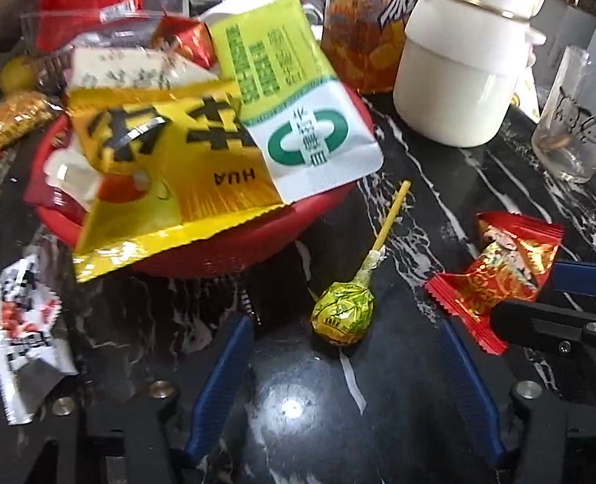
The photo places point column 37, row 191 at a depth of 12 cm.
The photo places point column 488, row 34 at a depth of 18 cm.
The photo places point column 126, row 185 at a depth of 9 cm.
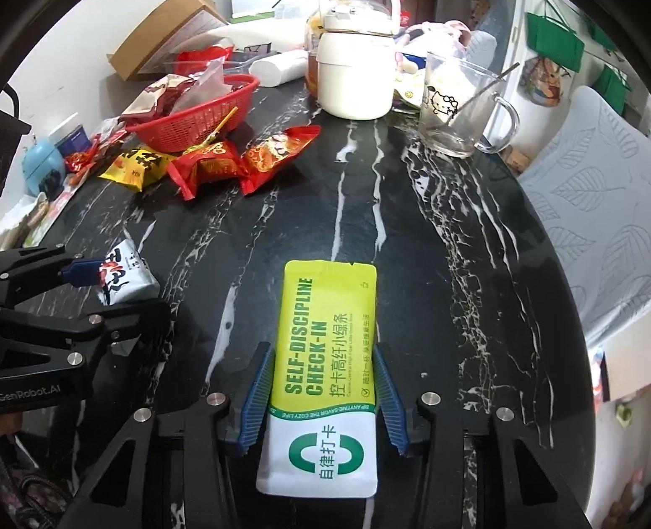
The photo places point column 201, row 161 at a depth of 18 cm.
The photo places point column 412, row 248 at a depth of 17 cm.
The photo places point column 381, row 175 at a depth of 21 cm.
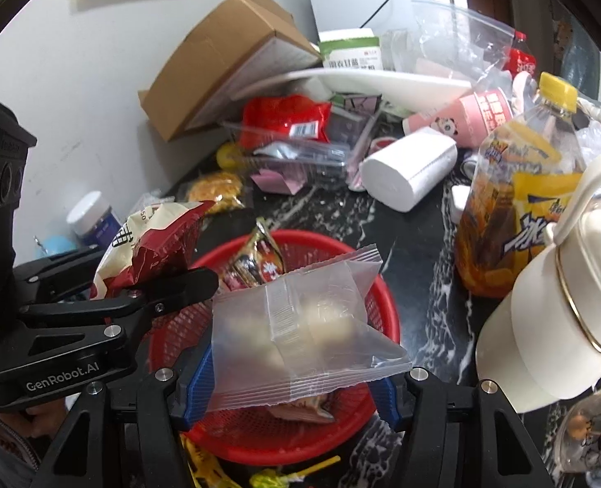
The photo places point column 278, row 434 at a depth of 14 cm.
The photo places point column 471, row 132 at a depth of 27 cm.
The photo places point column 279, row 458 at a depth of 10 cm.
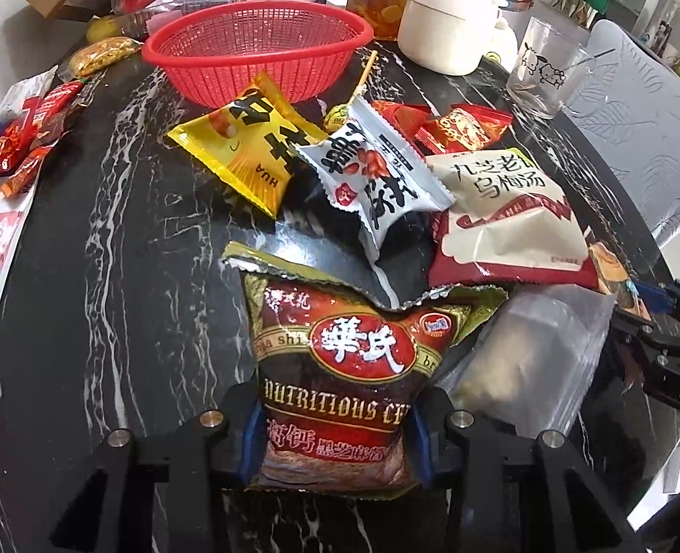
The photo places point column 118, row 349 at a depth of 12 cm.
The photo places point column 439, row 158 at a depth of 16 cm.
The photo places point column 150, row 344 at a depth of 12 cm.
